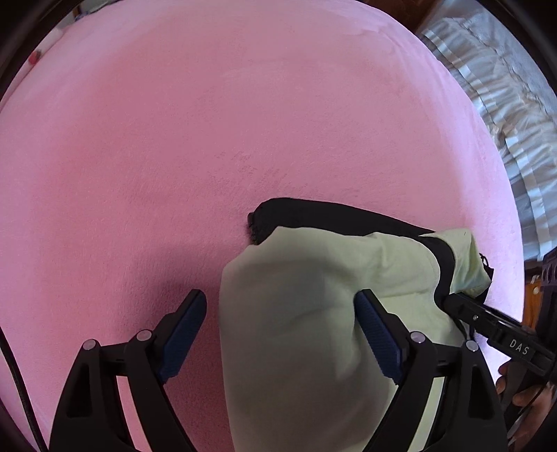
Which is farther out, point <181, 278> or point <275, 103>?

Point <275, 103>.

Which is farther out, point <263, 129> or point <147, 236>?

Point <263, 129>.

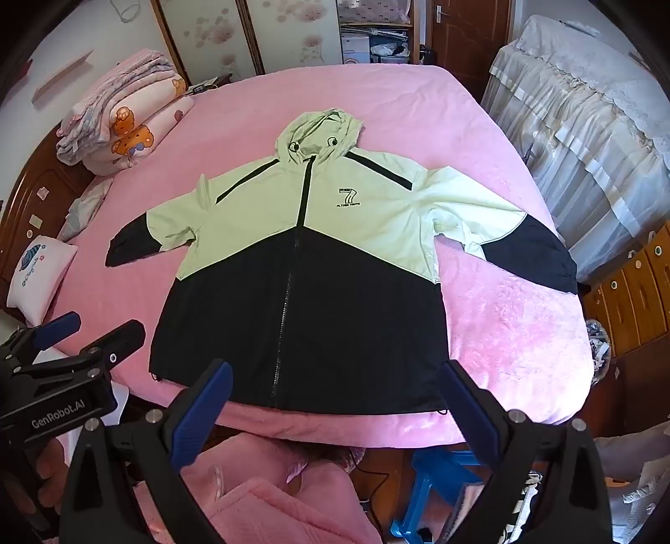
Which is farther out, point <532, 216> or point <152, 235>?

Point <152, 235>.

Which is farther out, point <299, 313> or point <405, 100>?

Point <405, 100>.

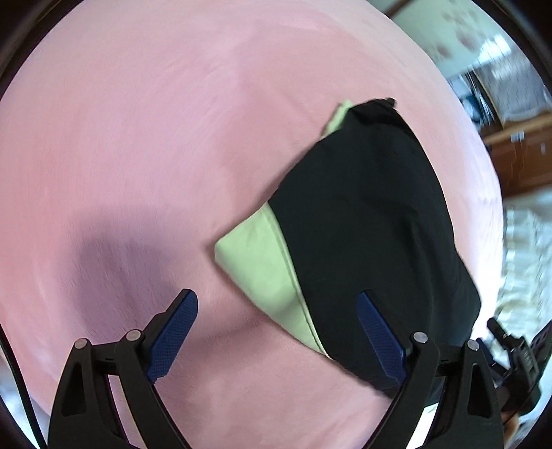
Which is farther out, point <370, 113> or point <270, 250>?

Point <370, 113>.

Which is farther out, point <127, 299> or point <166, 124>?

Point <166, 124>.

